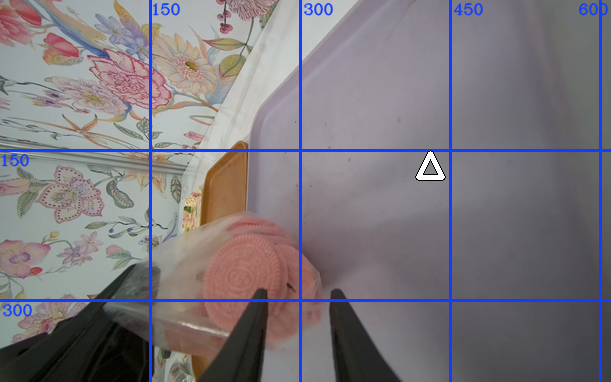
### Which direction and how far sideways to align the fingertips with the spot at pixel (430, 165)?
0.056 m right

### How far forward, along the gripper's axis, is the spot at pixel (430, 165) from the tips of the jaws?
0.024 m

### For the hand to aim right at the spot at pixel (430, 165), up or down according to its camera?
up

